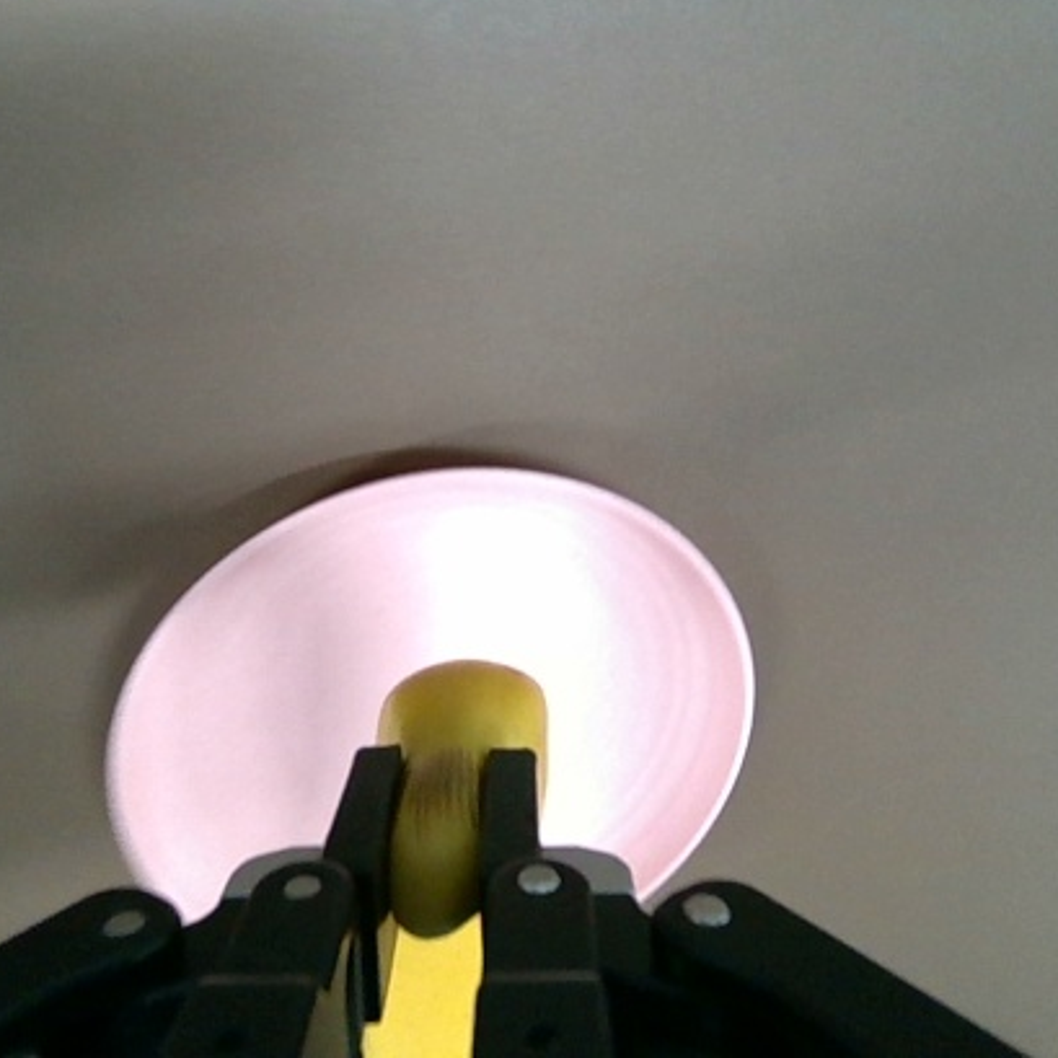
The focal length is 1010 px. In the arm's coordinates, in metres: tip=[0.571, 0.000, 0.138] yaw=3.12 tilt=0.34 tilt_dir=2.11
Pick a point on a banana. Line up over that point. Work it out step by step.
Banana: at (461, 710)
Spot straight below the gripper: (444, 805)
Offset right in the image ~ 0.005 m
Offset up in the image ~ 0.011 m
Image right, in the arm's axes = (cos(yaw), sin(yaw)) = (cos(3.12), sin(3.12)) = (-1.000, 0.022)
Image up, in the arm's axes = (-sin(yaw), cos(yaw)) = (-0.022, -1.000)
Move = offset right * image right + offset up * image up = 0.005 * (-1.000, 0.022) + 0.011 * (-0.022, -1.000) = (-0.005, -0.011) m
Target = tip + move = (0.571, 0.000) + (-0.005, -0.011) = (0.566, -0.011) m
Length of the move = sqrt((-0.005)**2 + (-0.011)**2) = 0.012 m
Lined up before moving (within 0.02 m)? 0.012 < 0.02, so yes
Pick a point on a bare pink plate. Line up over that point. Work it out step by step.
Bare pink plate: at (536, 572)
Spot straight below the gripper: (444, 805)
Offset right in the image ~ 0.046 m
Offset up in the image ~ -0.039 m, ignoring height (the point only appears above the landing spot because of the viewpoint)
Image right, in the arm's axes = (cos(yaw), sin(yaw)) = (cos(3.12), sin(3.12)) = (-1.000, 0.022)
Image up, in the arm's axes = (-sin(yaw), cos(yaw)) = (-0.022, -1.000)
Move = offset right * image right + offset up * image up = 0.046 * (-1.000, 0.022) + (-0.039) * (-0.022, -1.000) = (-0.045, 0.040) m
Target = tip + move = (0.571, 0.000) + (-0.045, 0.040) = (0.526, 0.040) m
Length of the move = sqrt((-0.045)**2 + 0.040**2) = 0.060 m
Lined up before moving (within 0.02 m)? 0.060 >= 0.02, so no
